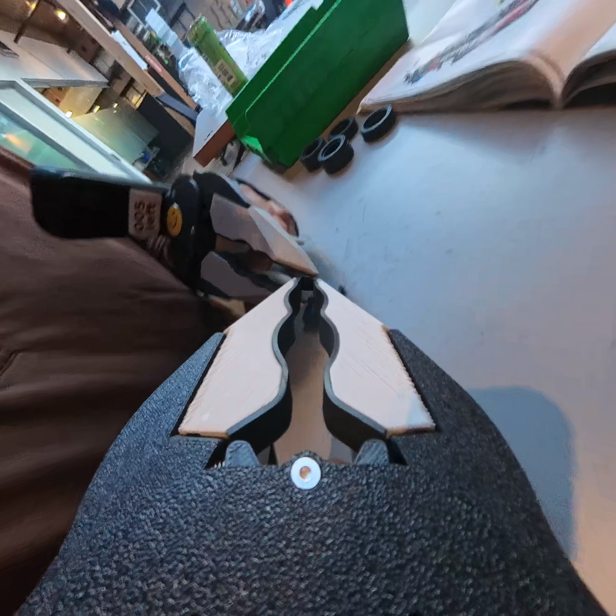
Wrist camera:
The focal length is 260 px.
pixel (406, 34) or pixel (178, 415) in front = pixel (178, 415)
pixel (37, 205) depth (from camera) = 15.7 centimetres
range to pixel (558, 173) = 16.6 centimetres
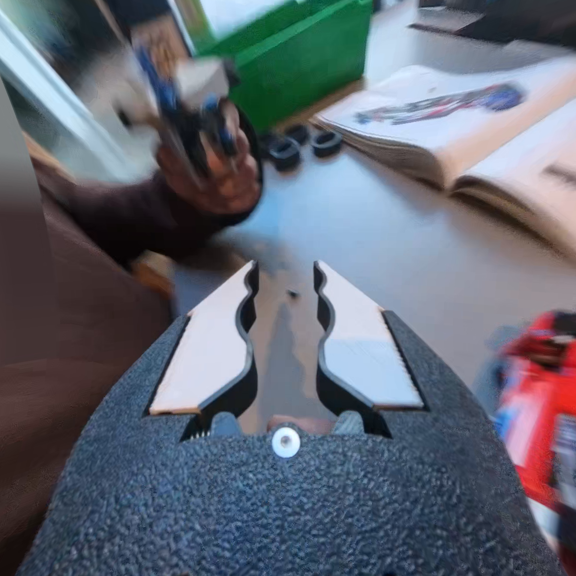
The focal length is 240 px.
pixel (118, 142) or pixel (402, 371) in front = pixel (402, 371)
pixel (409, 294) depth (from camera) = 20.6 centimetres
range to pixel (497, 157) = 21.7 centimetres
